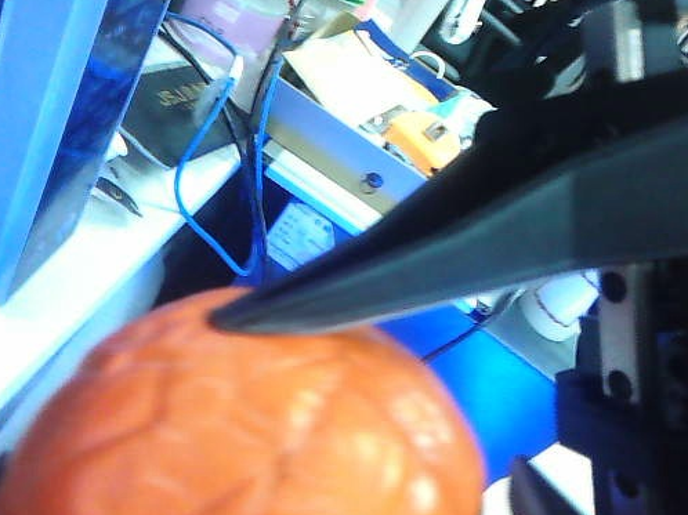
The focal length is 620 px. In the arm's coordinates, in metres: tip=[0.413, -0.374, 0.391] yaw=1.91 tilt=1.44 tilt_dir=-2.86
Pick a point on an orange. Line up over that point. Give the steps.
Orange: pixel (239, 425)
Spot straight below the gripper: (265, 463)
Offset right in the picture ≈ -0.011 m
Offset up in the picture ≈ -0.007 m (measured parallel to the ground, though from here the point appears above the landing spot)
Picture right, in the arm's axes = (cos(yaw), sin(yaw)) = (cos(1.91), sin(1.91)) = (-0.333, 0.943)
Picture up, in the arm's axes = (-sin(yaw), cos(yaw)) = (-0.943, -0.333)
Move = offset right × picture right + offset up × picture up = -0.011 × (-0.333, 0.943) + (-0.007) × (-0.943, -0.333) = (0.010, -0.008) m
Goal = tip + move = (0.413, -0.374) + (0.010, -0.008) = (0.423, -0.382) m
Length of the move = √(0.010² + (-0.008)²) = 0.013 m
Lined up before moving (within 0.02 m)? 0.013 < 0.02, so yes
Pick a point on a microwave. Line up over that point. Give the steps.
Microwave: pixel (4, 87)
Spot straight below the gripper: (265, 463)
Offset right in the picture ≈ -0.106 m
Offset up in the picture ≈ 0.198 m
Picture right, in the arm's axes = (cos(yaw), sin(yaw)) = (cos(1.91), sin(1.91)) = (-0.333, 0.943)
Picture up, in the arm's axes = (-sin(yaw), cos(yaw)) = (-0.943, -0.333)
Move = offset right × picture right + offset up × picture up = -0.106 × (-0.333, 0.943) + 0.198 × (-0.943, -0.333) = (-0.151, -0.166) m
Goal = tip + move = (0.413, -0.374) + (-0.151, -0.166) = (0.262, -0.540) m
Length of the move = √((-0.151)² + (-0.166)²) = 0.224 m
Lined up before moving (within 0.02 m)? 0.224 ≥ 0.02, so no
